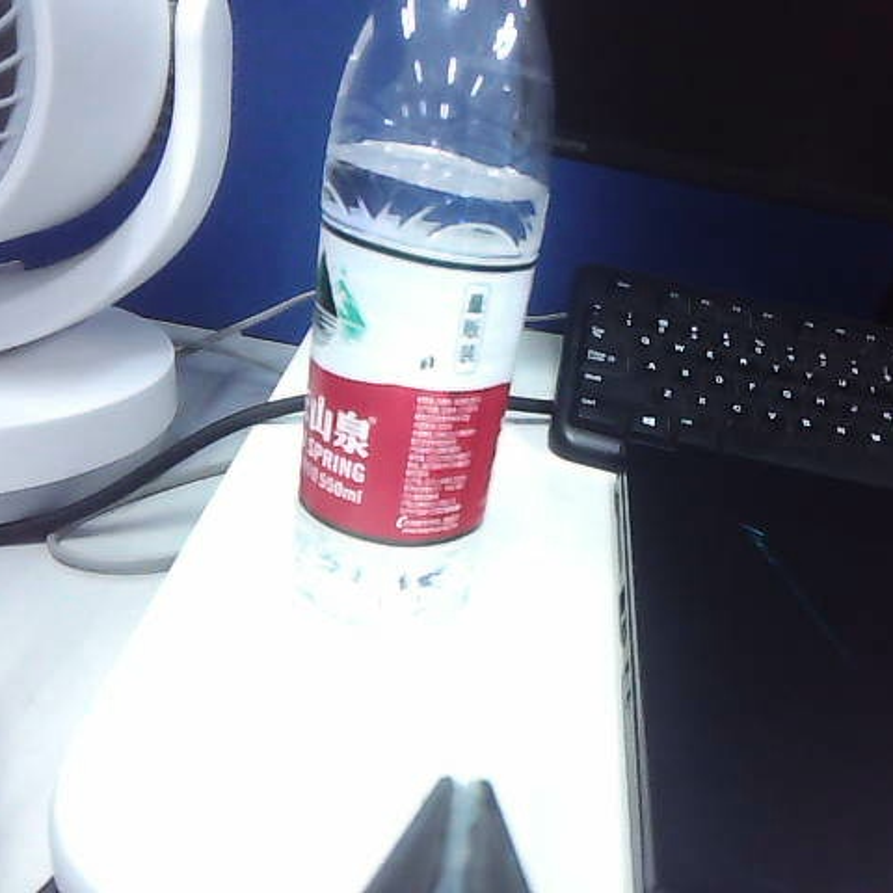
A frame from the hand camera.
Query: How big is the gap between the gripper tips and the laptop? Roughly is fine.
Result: ~0.23 meters.
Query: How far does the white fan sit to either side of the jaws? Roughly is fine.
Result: Left 0.21 meters.
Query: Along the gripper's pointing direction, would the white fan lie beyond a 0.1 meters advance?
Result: Yep.
